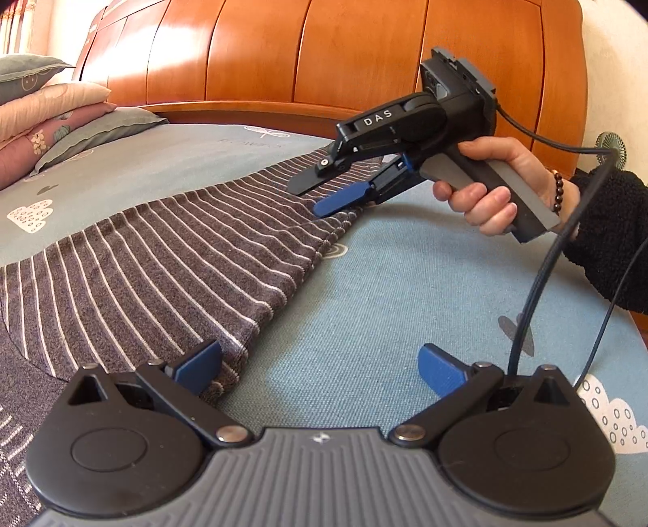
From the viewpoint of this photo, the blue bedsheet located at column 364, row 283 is 21 cm away.
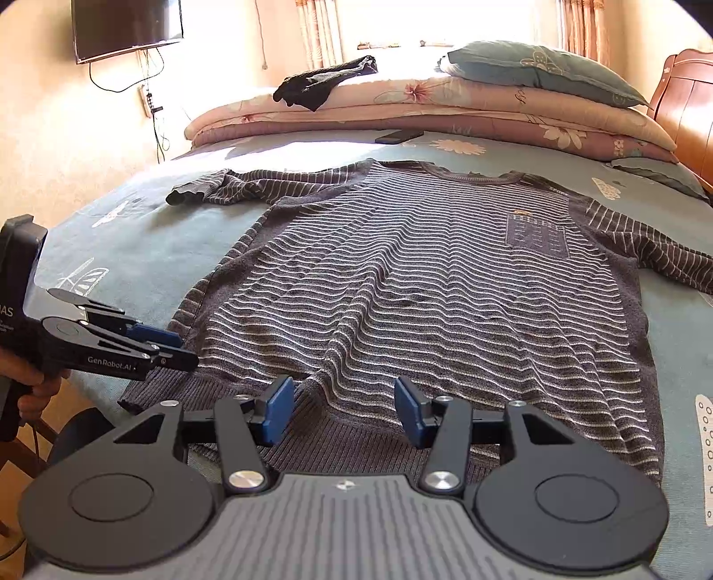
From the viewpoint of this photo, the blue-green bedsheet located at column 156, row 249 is 48 cm away.
